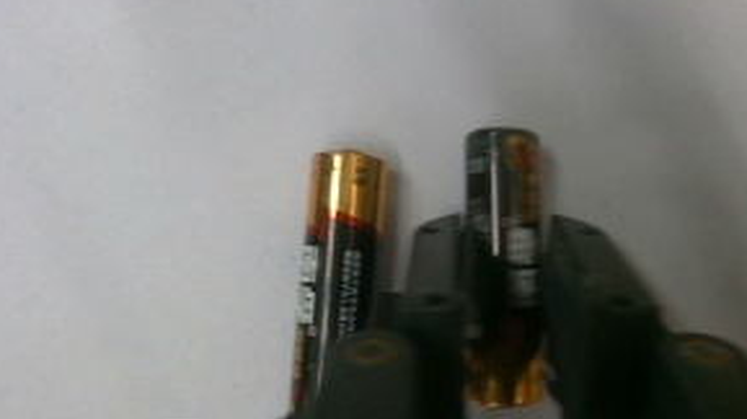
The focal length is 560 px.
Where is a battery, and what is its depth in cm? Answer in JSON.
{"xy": [345, 215], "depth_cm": 9.9}
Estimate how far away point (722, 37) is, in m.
0.113
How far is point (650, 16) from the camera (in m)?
0.114
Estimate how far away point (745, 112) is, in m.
0.112
